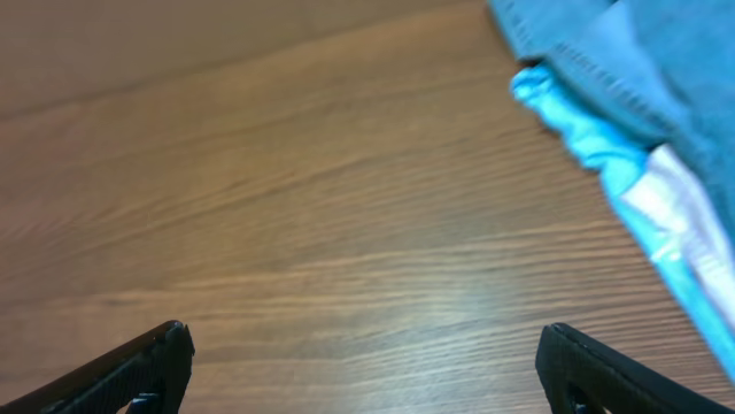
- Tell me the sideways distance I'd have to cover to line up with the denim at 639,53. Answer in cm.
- 26.2 cm right.
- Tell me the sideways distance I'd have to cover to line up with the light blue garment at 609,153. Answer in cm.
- 22.4 cm right.
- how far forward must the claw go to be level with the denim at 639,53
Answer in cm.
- 31.4 cm.
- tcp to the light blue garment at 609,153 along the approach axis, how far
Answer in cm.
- 26.0 cm.
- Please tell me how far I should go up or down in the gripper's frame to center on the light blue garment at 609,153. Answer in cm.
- 2.7 cm down.
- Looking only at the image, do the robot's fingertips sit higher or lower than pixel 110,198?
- Lower.
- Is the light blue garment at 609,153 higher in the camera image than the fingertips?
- Yes.
